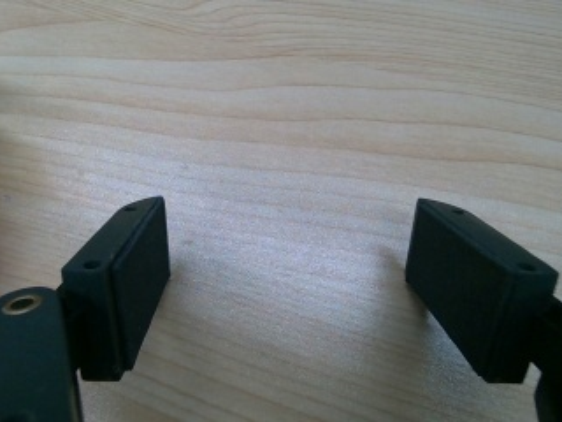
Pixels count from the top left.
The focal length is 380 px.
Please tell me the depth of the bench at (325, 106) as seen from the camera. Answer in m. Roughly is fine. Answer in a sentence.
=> Along the camera's viewing axis, the bench at (325, 106) is 0.13m out.
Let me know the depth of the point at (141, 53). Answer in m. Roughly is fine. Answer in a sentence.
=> The z-distance from the camera to the point at (141, 53) is 0.14m.
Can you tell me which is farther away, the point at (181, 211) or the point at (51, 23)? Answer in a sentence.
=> Between the point at (51, 23) and the point at (181, 211), the one that lies farther from the camera is the point at (51, 23).
